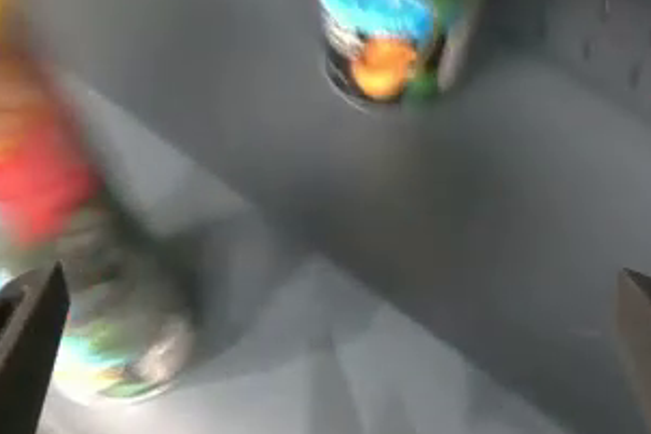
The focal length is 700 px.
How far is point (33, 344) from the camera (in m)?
0.105
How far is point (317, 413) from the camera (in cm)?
31.3
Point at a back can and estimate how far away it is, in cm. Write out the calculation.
Pixel: (404, 9)
Edges: (320, 14), (479, 14)
Size in pixels = 479 - 320 = 159 px
Real size ≈ 7.2 cm
Distance from the camera = focal length × real size / size in pixels = 700 × 7.2 / 159 = 31.7 cm
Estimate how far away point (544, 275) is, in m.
0.330
